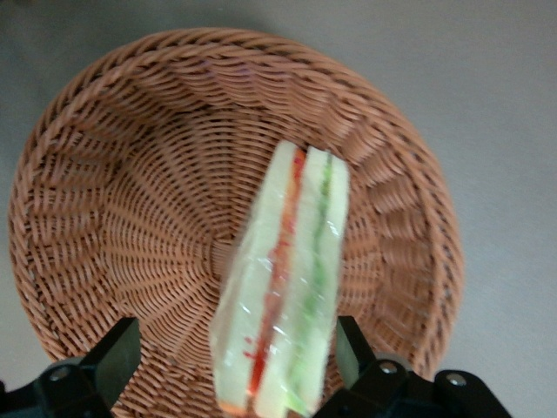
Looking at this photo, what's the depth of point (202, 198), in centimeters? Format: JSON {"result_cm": 24.3}
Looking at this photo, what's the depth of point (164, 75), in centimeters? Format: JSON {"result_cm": 20.0}
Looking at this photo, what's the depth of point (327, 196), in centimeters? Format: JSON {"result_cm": 19.5}
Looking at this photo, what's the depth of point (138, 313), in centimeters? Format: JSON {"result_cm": 27.5}
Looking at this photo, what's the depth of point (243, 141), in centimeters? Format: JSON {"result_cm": 23.0}
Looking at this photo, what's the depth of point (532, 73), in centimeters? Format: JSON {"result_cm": 21.1}
